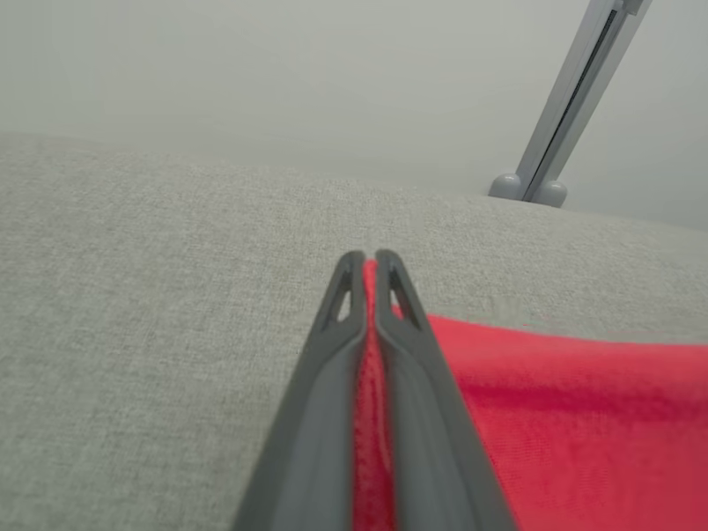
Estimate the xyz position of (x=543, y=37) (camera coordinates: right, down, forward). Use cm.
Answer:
(22.5, -27.1, 47.6)

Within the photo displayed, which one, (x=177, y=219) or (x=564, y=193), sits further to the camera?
(x=564, y=193)

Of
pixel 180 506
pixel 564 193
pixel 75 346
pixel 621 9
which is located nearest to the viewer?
pixel 180 506

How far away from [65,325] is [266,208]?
0.398ft

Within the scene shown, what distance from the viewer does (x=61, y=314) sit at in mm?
183

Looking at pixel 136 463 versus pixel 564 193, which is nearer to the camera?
pixel 136 463

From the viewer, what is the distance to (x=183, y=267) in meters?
0.21

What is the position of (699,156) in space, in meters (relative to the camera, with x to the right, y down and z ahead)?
(0.484, -0.152, 0.555)

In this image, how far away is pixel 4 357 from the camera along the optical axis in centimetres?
16.6

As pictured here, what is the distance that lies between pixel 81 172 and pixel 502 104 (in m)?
0.47

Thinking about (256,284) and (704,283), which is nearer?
(256,284)

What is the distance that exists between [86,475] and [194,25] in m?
0.52

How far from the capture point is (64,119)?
0.61 m

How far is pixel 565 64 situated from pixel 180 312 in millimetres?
525

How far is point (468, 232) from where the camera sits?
27.2 cm

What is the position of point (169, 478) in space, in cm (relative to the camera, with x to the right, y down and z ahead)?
(-5.7, 6.7, 14.2)

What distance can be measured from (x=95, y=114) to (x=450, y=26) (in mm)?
492

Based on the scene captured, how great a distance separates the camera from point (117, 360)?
0.17 meters

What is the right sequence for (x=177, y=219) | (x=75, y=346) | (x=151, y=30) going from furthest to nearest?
(x=151, y=30) > (x=177, y=219) > (x=75, y=346)

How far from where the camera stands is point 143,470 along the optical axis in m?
0.14

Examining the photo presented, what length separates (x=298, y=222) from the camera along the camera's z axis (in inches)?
10.09

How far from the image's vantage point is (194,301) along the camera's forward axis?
197mm

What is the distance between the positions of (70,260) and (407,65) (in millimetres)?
438
